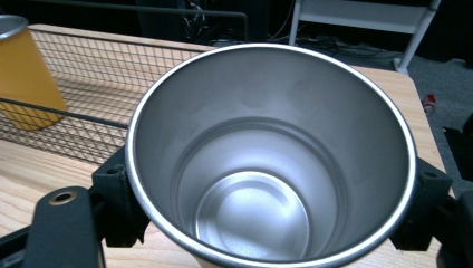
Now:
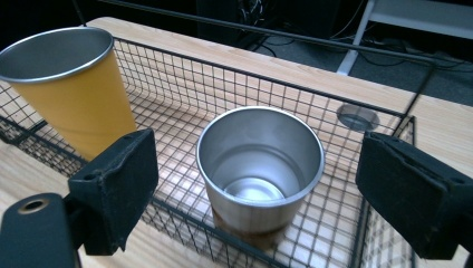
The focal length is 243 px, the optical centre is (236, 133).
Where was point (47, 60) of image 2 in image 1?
out of view
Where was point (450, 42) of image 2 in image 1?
[369, 35]
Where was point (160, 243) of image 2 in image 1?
[81, 169]
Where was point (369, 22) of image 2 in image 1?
[300, 22]
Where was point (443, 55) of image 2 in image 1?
[365, 45]
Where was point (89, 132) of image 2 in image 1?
[15, 95]
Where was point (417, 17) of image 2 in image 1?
[336, 14]
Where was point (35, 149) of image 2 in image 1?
out of view
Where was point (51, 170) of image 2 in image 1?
out of view
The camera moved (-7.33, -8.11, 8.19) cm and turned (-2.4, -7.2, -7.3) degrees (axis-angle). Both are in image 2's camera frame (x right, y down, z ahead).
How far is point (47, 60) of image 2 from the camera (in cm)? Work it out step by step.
Same point in image 1: out of view, so can't triangulate
Depth ≈ 21.6 cm
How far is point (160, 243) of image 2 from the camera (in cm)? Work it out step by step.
Same point in image 1: (81, 169)
Lens distortion: small
With the camera's turn undone = (81, 169) rotated by (2.4, 7.2, 7.3) degrees = (119, 140)
Disparity in y = 140 - 243 = -103 px
Pixels from centre = 140 - 133 = 7 px
Depth = (focal length × move down - pixels from centre × move ahead) / disparity = (243 × (-8.11) - 7 × 8.19) / (-103) = (-1970.73 - 57.33) / (-103) = -2028.06 / (-103) = 19.7 cm
